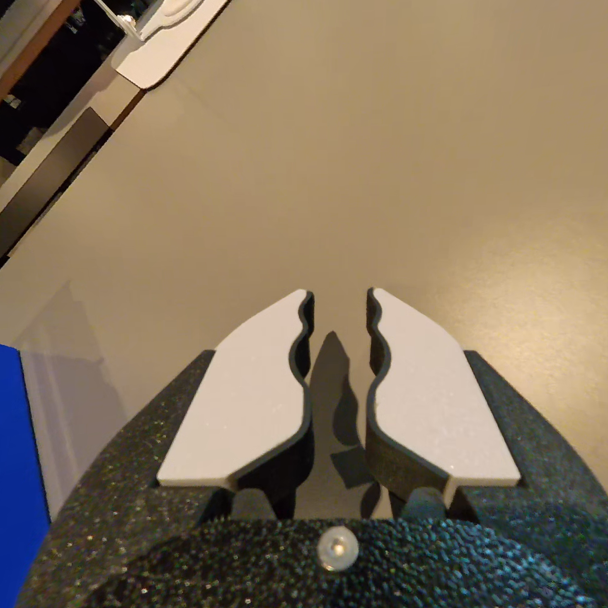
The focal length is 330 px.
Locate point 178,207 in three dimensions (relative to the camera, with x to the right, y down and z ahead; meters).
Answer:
(-0.096, -0.075, 0.281)

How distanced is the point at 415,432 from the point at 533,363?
0.08 metres

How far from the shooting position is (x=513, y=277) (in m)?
0.13

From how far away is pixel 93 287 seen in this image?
30.0 cm

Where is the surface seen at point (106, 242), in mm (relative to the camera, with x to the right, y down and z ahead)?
(-169, -52, 317)

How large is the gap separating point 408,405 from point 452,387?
1.3 cm

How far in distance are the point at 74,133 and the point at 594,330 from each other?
55.8cm

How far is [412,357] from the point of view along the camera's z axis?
90mm

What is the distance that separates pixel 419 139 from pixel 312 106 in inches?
3.69

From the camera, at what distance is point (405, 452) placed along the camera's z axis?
0.06m

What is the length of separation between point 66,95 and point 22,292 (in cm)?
181.3

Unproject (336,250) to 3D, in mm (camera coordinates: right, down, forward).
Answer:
(19, -29, 185)

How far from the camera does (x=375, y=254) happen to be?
0.560 feet

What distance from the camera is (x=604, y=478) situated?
0.09 meters

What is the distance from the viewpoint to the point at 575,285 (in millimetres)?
118

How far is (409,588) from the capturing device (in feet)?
0.14

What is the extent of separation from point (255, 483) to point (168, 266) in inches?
8.72

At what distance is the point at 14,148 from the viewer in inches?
59.25
